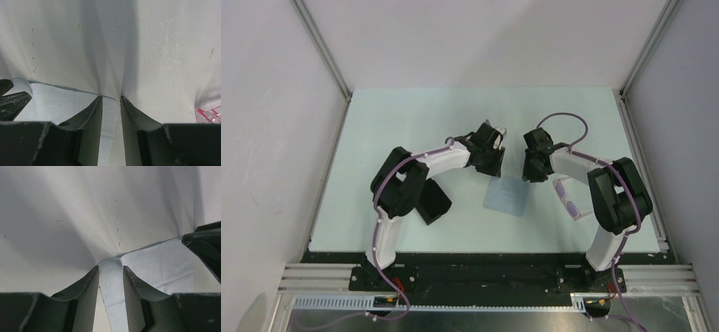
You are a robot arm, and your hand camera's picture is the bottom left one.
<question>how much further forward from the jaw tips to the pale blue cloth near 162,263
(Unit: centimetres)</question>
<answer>Around 1.8 centimetres forward.</answer>
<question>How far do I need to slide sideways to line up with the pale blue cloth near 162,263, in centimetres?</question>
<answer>6.9 centimetres to the right, more or less.</answer>
